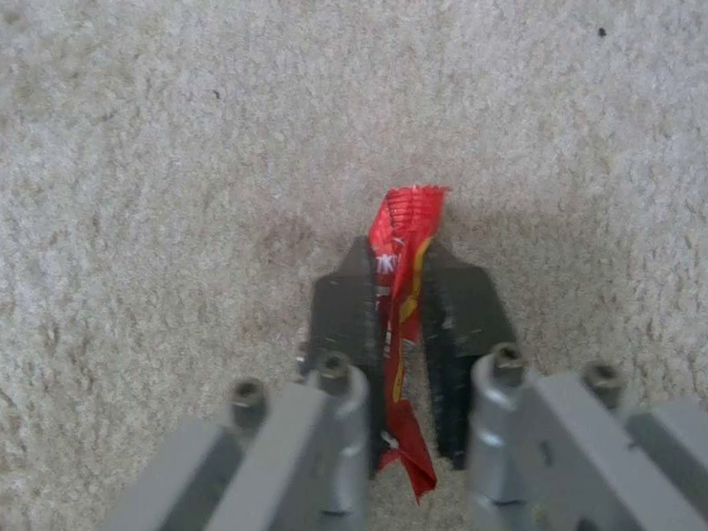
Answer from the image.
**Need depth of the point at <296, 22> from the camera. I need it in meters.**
The point at <296, 22> has a depth from the camera of 0.143 meters.

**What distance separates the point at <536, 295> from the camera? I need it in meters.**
The depth of the point at <536, 295> is 0.149 meters.

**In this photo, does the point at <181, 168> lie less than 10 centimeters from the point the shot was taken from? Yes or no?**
No

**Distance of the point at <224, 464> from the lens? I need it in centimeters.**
The point at <224, 464> has a depth from the camera of 7.8 centimeters.

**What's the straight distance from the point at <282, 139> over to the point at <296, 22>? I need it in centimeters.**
The distance from the point at <282, 139> to the point at <296, 22> is 2.9 centimeters.

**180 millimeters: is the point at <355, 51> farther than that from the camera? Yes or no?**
No

